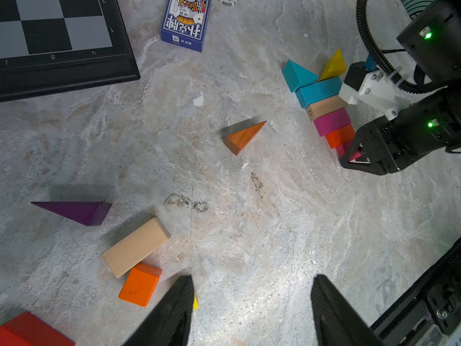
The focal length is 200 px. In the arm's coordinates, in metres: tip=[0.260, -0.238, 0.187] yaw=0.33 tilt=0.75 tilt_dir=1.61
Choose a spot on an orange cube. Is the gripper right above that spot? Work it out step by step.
Orange cube: at (136, 293)
Where the gripper would land: (216, 245)
Gap right in the image ~ -0.082 m
Gap up in the image ~ -0.039 m
Image right, in the arm's axes = (cos(yaw), sin(yaw)) = (cos(0.33), sin(0.33)) = (0.946, 0.324)
Image up, in the arm's axes = (-sin(yaw), cos(yaw)) = (-0.324, 0.946)
Move = gap right * image right + gap up * image up = -0.082 * (0.946, 0.324) + (-0.039) * (-0.324, 0.946) = (-0.065, -0.063) m
Target = tip + move = (0.260, -0.238) + (-0.065, -0.063) = (0.195, -0.301) m
Length of the move = sqrt((-0.065)**2 + (-0.063)**2) = 0.091 m
Lined up (within 0.02 m)? 0.091 >= 0.02, so no
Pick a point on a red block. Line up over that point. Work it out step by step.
Red block: at (25, 331)
Where the gripper would land: (216, 245)
Gap right in the image ~ -0.174 m
Gap up in the image ~ -0.063 m
Image right, in the arm's axes = (cos(yaw), sin(yaw)) = (cos(0.33), sin(0.33)) = (0.946, 0.324)
Image up, in the arm's axes = (-sin(yaw), cos(yaw)) = (-0.324, 0.946)
Move = gap right * image right + gap up * image up = -0.174 * (0.946, 0.324) + (-0.063) * (-0.324, 0.946) = (-0.144, -0.116) m
Target = tip + move = (0.260, -0.238) + (-0.144, -0.116) = (0.116, -0.354) m
Length of the move = sqrt((-0.144)**2 + (-0.116)**2) = 0.185 m
Lined up before the move (within 0.02 m)? 0.185 >= 0.02, so no
